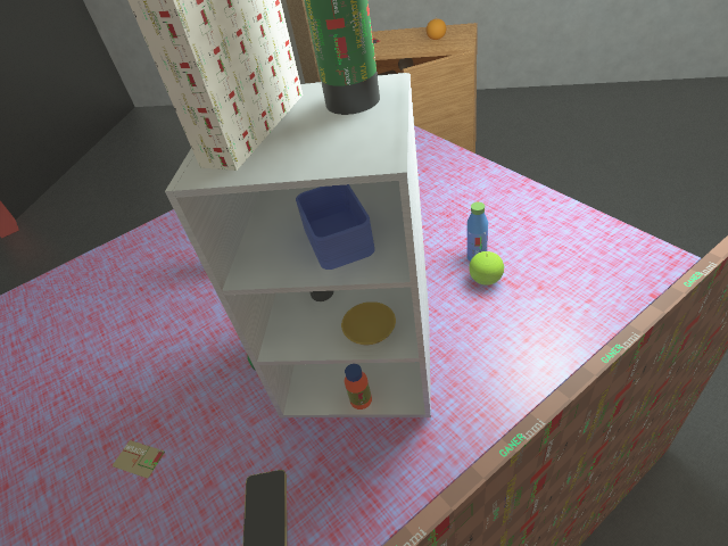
The spot at pixel (236,407) appears at a camera distance of 0.989 m.
The bin located at (334,217) appears at a camera distance of 0.792 m.
The card located at (139,458) appears at a camera distance of 0.938 m.
The bottle located at (357,387) appears at a camera distance of 0.888 m.
The spot at pixel (438,25) appears at a camera distance of 1.934 m.
The spot at pixel (472,148) appears at a camera distance of 2.147 m.
The camera sees the spot at pixel (535,231) at a depth of 1.230 m.
The camera is separated from the spot at pixel (305,312) by 0.896 m.
